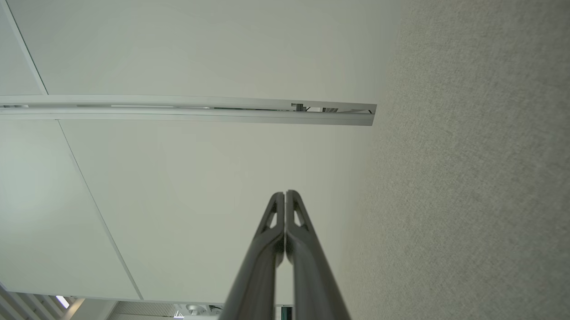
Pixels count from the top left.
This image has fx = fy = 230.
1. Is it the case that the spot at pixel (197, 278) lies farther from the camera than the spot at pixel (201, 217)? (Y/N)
Y
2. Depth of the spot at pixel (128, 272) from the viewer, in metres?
0.772 m
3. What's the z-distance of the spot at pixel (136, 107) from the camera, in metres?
0.502 m
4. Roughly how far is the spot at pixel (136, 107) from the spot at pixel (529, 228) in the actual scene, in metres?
0.632 m
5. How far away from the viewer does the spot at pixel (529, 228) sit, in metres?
0.124 m
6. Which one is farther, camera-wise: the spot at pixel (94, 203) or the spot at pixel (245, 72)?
the spot at pixel (94, 203)
